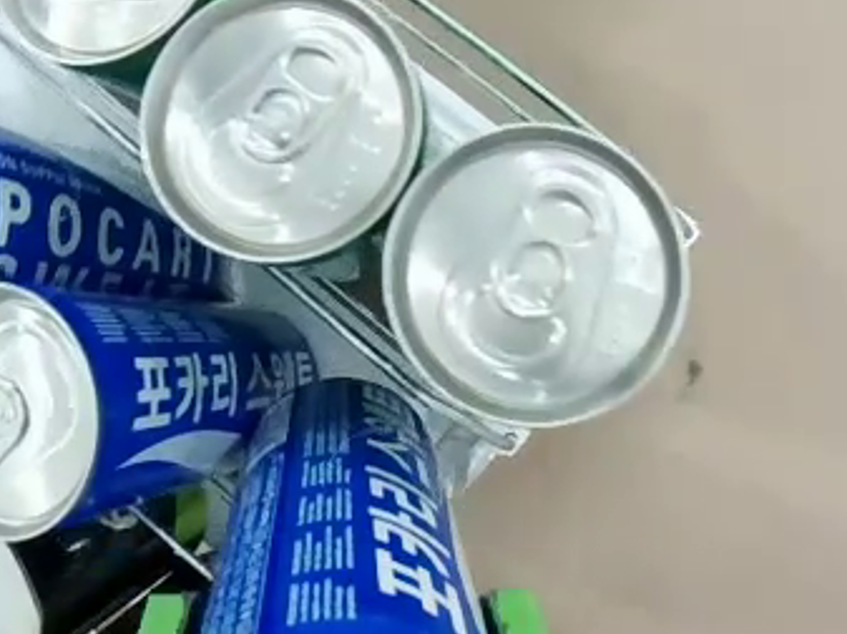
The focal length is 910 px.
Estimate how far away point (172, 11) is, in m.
0.163
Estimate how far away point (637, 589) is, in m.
0.291
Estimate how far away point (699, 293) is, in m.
0.280
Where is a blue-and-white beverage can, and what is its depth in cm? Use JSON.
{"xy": [54, 408], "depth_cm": 16.5}
